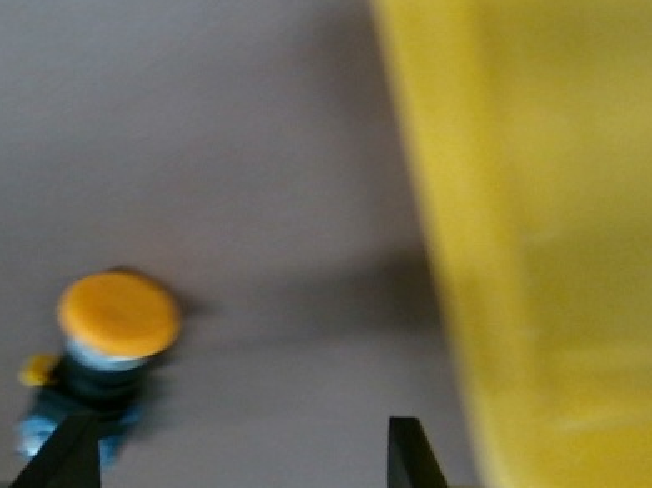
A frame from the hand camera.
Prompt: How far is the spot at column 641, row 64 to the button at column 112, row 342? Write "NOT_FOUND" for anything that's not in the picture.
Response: 18.8 centimeters

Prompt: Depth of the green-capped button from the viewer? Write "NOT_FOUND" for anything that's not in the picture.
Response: NOT_FOUND

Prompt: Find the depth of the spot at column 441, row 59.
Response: 17.3 centimeters

